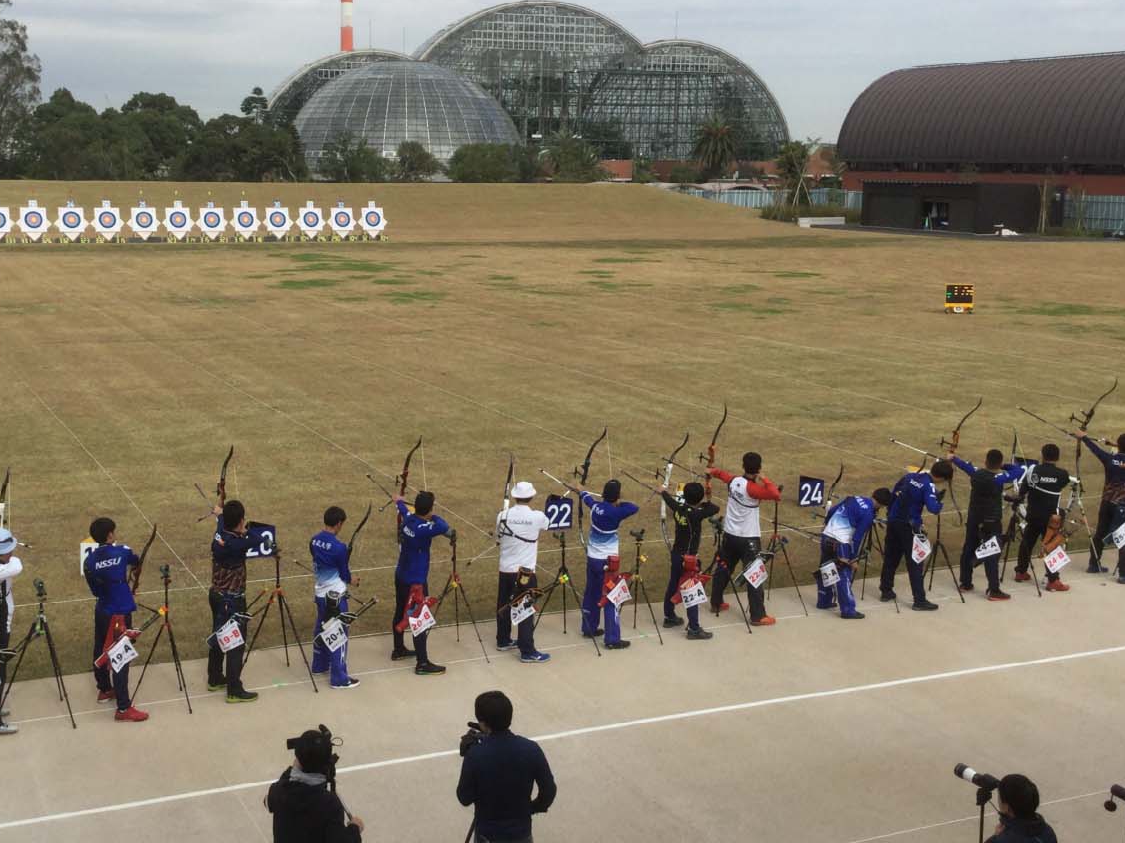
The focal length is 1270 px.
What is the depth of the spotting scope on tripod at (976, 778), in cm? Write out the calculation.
Opposite edges: (954, 768), (998, 786)
Actual span ≈ 25.4 cm
Span in pixels = sqrt((998 - 954)^2 + (786 - 768)^2) = 48 px
Distance from the camera = focal length * actual span / span in pixels = 1270 * 25.4 / 48 = 672.0 cm
